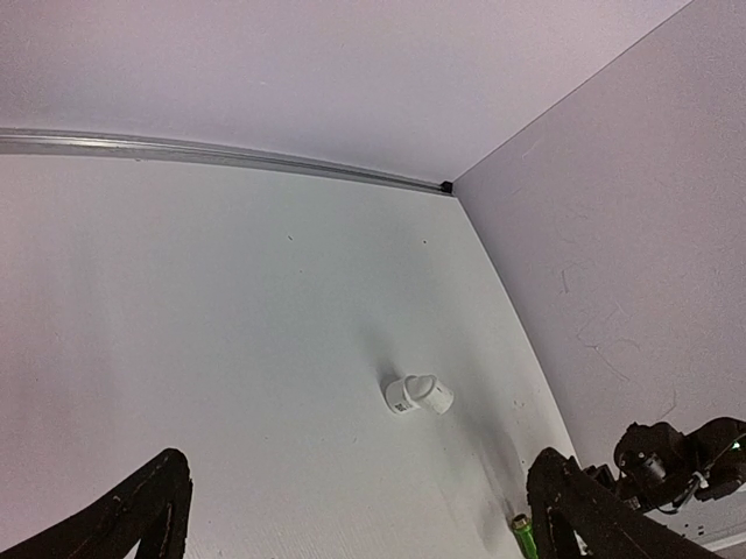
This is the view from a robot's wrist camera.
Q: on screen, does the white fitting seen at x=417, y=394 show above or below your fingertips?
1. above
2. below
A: 1.
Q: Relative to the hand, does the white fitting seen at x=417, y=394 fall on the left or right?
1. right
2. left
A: 1.
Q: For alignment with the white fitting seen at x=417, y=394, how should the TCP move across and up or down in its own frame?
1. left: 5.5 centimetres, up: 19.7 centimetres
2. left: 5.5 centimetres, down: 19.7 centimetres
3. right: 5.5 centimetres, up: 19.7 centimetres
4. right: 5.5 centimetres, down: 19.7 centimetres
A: 4.
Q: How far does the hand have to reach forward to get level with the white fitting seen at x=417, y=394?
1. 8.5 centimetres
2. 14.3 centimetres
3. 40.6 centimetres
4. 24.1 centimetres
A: 4.
